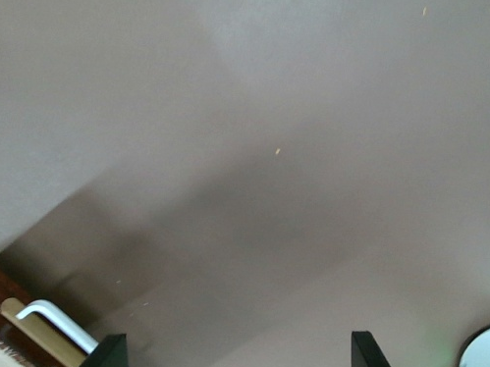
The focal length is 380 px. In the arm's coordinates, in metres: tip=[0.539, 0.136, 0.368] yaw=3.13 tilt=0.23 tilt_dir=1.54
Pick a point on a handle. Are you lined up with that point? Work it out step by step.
Handle: pixel (68, 329)
Spot straight below the gripper: (255, 153)
Gap right in the picture ≈ -0.220 m
Gap up in the picture ≈ -0.178 m
Picture right, in the arm's axes = (cos(yaw), sin(yaw)) = (cos(3.13), sin(3.13)) = (-1.000, 0.012)
Picture up, in the arm's axes = (-sin(yaw), cos(yaw)) = (-0.012, -1.000)
Move = gap right · picture right + gap up · picture up = -0.220 · (-1.000, 0.012) + (-0.178) · (-0.012, -1.000) = (0.222, 0.175) m
Goal = tip + move = (0.539, 0.136) + (0.222, 0.175) = (0.761, 0.311) m
Distance to move = √(0.222² + 0.175²) = 0.283 m
Lined up (within 0.02 m)? 0.283 ≥ 0.02, so no
